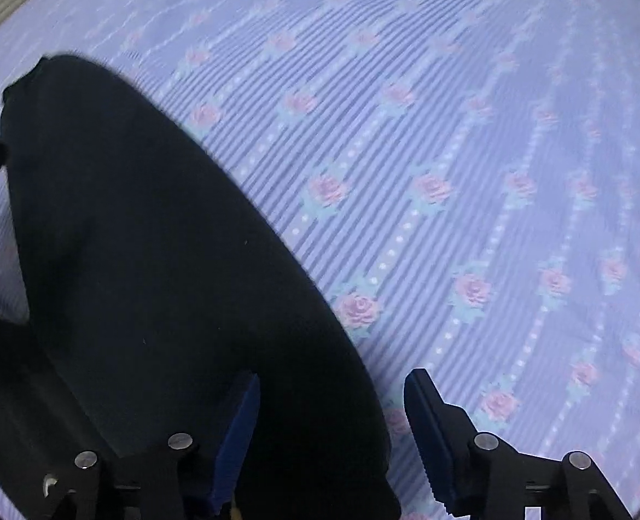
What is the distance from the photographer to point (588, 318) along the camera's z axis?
188 mm

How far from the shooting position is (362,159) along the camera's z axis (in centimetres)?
22.0

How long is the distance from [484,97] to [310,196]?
0.18 m

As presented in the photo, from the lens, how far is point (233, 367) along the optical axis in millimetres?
150

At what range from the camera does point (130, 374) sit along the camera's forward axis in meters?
0.15

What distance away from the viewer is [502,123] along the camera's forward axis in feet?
0.76

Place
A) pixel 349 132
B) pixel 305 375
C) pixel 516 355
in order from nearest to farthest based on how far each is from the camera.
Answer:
pixel 305 375
pixel 516 355
pixel 349 132

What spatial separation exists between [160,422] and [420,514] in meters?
0.16

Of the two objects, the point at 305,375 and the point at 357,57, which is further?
the point at 357,57

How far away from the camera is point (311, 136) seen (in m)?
0.23

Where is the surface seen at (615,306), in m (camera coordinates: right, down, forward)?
(0.235, 0.032, 0.190)

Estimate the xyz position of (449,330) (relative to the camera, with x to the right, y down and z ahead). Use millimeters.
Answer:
(77, 41, 188)

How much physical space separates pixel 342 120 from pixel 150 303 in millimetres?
175

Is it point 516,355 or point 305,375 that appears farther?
point 516,355

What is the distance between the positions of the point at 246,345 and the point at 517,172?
225 mm

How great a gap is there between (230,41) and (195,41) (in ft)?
0.13

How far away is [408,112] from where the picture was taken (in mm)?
232

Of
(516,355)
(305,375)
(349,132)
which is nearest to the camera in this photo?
(305,375)

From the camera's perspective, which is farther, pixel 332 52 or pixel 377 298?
pixel 332 52

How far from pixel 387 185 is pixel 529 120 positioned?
0.518 feet

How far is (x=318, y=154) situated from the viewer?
22.1 cm

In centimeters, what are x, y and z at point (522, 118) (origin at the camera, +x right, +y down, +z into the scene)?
(17.3, -12.7, 23.6)

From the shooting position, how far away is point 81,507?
0.146ft
